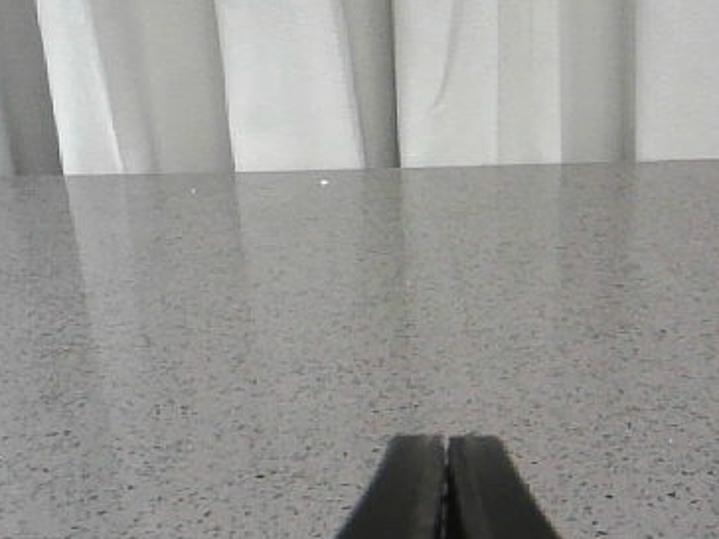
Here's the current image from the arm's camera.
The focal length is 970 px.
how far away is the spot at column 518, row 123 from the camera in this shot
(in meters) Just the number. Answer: 0.733
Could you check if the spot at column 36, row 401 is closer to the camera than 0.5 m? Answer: Yes
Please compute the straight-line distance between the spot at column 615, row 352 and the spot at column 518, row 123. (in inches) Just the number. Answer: 13.1
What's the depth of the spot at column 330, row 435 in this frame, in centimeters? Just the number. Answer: 38.5
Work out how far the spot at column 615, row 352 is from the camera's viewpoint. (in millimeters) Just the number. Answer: 437
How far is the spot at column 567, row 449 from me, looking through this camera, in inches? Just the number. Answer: 14.3
